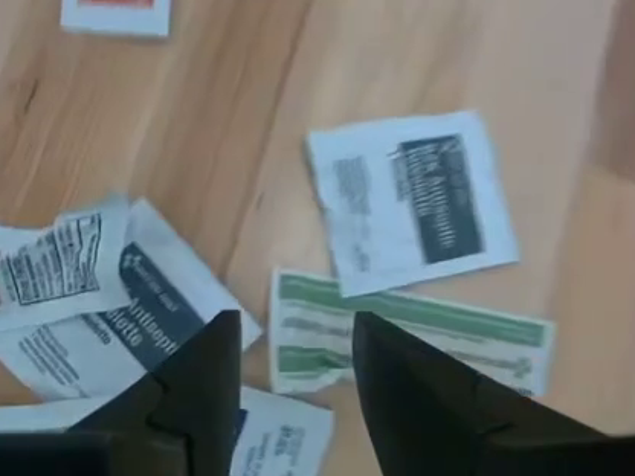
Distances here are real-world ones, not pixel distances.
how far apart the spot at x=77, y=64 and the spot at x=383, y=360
115 mm

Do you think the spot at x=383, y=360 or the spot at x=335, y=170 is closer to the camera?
the spot at x=383, y=360

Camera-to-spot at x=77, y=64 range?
134 mm

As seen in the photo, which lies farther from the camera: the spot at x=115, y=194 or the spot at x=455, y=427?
the spot at x=115, y=194

